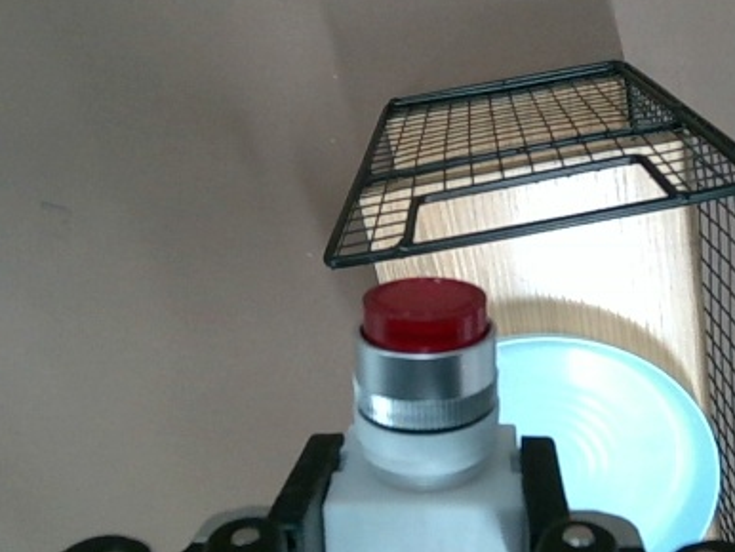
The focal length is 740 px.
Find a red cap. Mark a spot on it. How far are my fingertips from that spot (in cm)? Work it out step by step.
Where the fingertips would meet: pixel (430, 504), depth ≈ 16.4 cm
Red cap: pixel (417, 313), depth ≈ 13.5 cm
Forward = object depth − fingertip depth = 13.5 − 16.4 = -2.9 cm
Right of the fingertips ≈ 0.0 cm
Down from the fingertips ≈ -4.6 cm
Straight-line distance = √(forward² + right² + down²) = √((-2.9)² + 0.0² + (-4.6)²) = 5.4 cm
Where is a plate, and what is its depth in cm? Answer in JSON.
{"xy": [633, 436], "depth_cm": 38.4}
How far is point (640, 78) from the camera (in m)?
0.422
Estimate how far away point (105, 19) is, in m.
0.460
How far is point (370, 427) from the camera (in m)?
0.137
